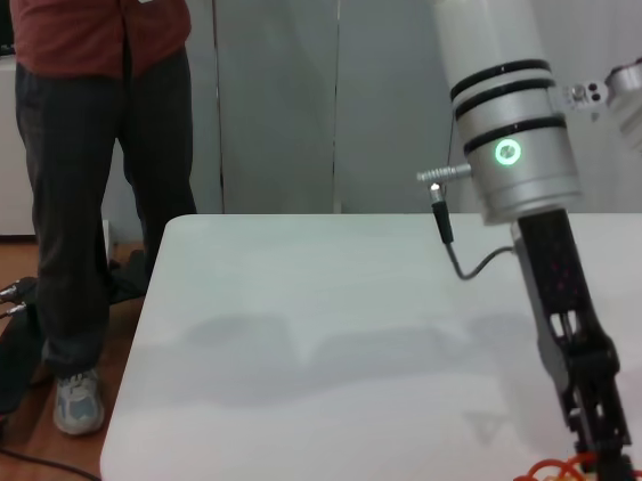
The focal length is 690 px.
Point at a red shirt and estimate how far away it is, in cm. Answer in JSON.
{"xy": [74, 7], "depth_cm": 111.8}
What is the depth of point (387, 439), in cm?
46.8
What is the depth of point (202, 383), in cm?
50.8
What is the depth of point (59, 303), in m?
1.34
